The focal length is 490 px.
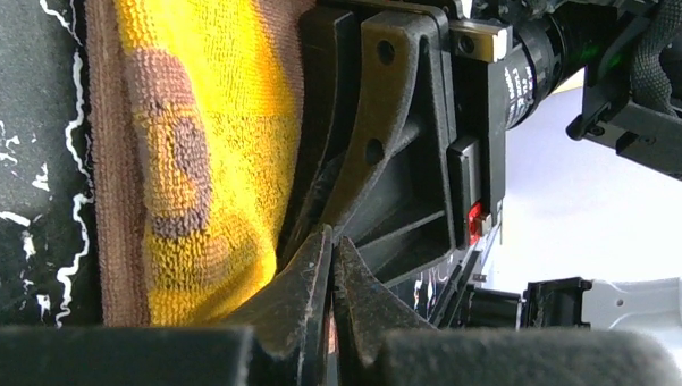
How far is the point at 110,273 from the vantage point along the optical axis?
0.414 ft

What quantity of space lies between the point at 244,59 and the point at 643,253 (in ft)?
2.510

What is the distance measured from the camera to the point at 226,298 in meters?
0.141

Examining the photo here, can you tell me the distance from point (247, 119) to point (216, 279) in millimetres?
53

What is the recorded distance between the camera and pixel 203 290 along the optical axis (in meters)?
0.132

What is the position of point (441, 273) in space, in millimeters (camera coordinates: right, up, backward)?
(99, -78, -483)

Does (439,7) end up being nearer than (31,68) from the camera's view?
No

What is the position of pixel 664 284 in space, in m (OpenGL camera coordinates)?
(0.281, -0.079, -0.425)

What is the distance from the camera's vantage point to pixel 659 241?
0.714m

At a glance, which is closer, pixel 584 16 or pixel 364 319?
pixel 364 319

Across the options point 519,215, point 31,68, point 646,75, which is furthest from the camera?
point 519,215

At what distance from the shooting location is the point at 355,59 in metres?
0.172

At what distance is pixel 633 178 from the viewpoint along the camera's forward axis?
0.695 m

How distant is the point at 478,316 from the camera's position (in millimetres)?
538

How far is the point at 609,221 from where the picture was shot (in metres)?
0.734

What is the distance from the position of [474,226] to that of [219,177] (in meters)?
0.110

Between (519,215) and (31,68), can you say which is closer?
(31,68)

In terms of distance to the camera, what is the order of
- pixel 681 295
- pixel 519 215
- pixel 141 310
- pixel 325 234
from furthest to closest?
pixel 519 215 > pixel 681 295 > pixel 325 234 > pixel 141 310

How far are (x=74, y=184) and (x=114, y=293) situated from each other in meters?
0.030

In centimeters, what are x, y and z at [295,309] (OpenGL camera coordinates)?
(-0.8, -2.1, -9.1)

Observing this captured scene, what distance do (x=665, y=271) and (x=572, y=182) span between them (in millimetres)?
190

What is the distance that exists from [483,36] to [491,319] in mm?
439

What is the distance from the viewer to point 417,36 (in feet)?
0.481
